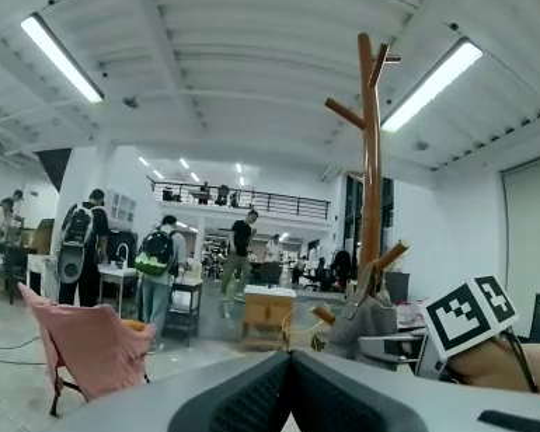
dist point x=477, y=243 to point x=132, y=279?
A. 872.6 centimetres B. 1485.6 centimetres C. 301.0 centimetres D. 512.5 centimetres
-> D
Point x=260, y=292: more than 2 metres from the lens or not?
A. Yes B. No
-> A
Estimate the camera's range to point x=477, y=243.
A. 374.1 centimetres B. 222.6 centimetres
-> B
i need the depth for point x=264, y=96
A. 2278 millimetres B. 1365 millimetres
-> A
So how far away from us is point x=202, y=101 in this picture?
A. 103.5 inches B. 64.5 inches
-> A
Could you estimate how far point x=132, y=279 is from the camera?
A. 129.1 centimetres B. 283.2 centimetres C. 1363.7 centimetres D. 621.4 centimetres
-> B
